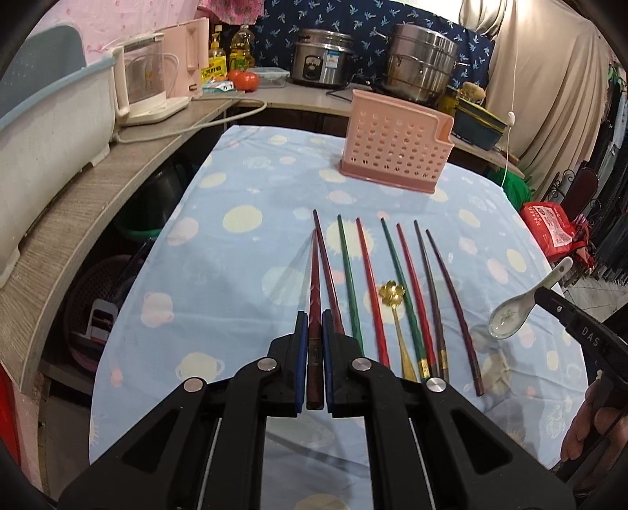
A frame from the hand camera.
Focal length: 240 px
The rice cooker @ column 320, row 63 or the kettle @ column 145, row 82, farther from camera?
rice cooker
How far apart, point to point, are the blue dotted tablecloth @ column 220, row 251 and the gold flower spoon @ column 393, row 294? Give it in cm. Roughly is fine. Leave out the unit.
19
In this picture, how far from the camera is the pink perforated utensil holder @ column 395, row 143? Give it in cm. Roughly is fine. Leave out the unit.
34
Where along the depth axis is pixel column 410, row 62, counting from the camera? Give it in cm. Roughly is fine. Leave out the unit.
60
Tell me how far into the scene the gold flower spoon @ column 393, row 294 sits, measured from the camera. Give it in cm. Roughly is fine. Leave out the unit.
24
